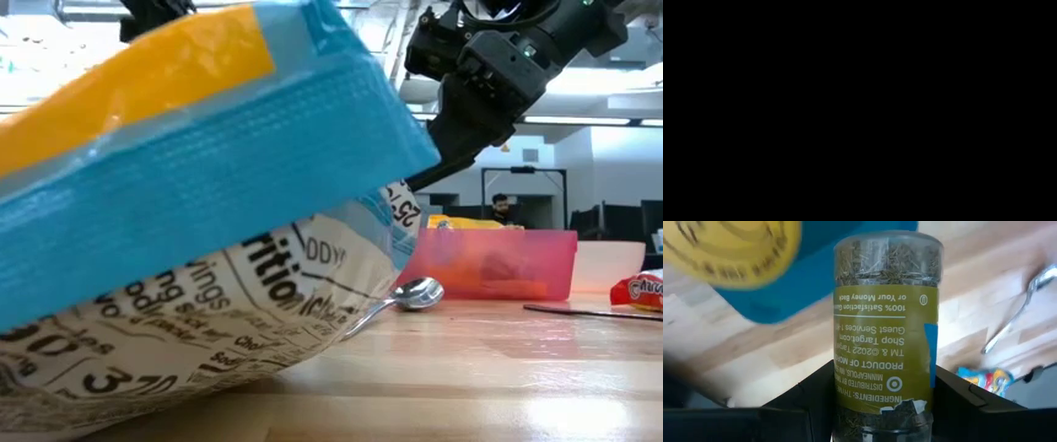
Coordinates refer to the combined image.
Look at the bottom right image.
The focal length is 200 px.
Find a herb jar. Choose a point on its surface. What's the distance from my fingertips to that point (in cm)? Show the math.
Where the fingertips would meet: pixel (879, 368), depth ≈ 11.0 cm
Herb jar: pixel (884, 331), depth ≈ 6.8 cm
Forward = object depth − fingertip depth = 6.8 − 11.0 = -4.2 cm
Right of the fingertips ≈ -0.2 cm
Down from the fingertips ≈ -2.0 cm
Distance = √(forward² + right² + down²) = √((-4.2)² + (-0.2)² + (-2.0)²) = 4.7 cm
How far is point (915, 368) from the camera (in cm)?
7.0
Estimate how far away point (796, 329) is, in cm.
22.2
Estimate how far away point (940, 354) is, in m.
0.326
